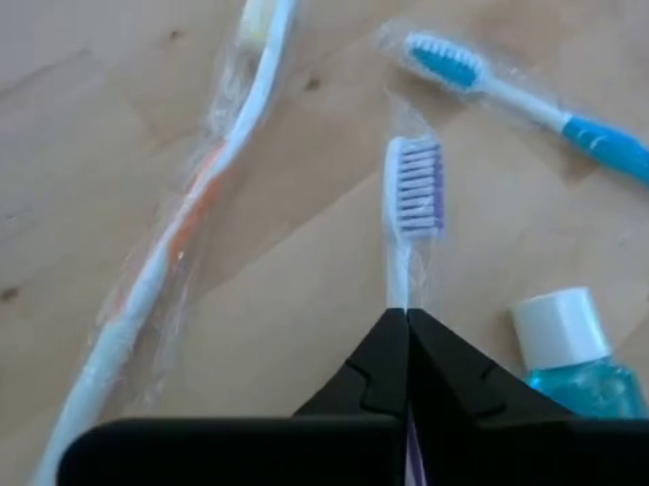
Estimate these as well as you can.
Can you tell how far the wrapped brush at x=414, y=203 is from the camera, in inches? Somewhere near 4.6 in.
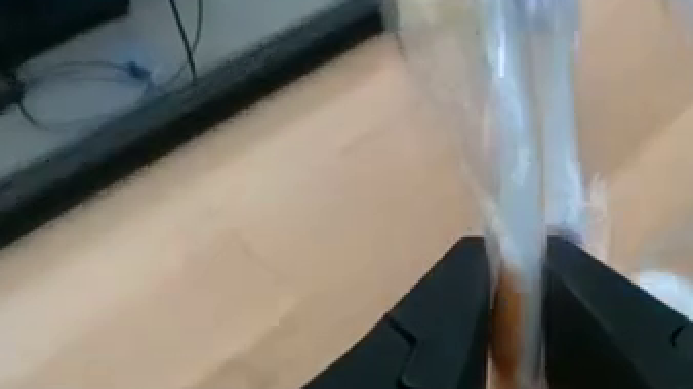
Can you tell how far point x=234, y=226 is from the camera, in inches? Somewhere near 10.7 in.
